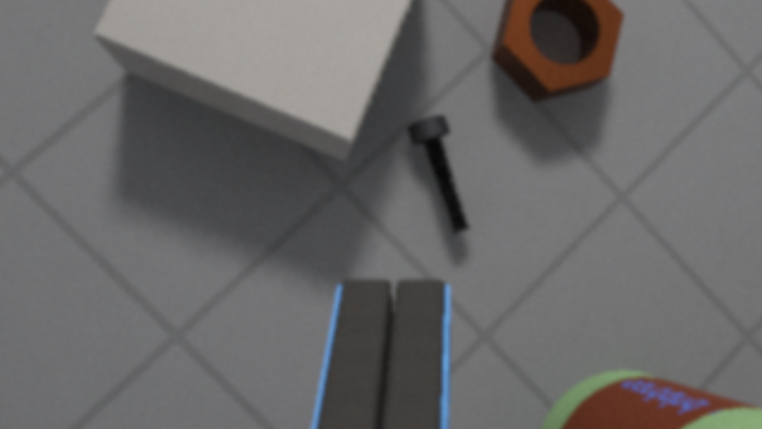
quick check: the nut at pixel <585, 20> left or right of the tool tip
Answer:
right
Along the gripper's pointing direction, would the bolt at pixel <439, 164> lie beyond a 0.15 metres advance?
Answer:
No
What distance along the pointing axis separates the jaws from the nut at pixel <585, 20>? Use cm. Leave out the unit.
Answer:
11.9
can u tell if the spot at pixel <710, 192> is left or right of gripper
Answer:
right
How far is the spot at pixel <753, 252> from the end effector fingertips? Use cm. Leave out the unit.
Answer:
14.8
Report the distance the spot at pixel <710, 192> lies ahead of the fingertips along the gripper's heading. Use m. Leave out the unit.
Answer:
0.099
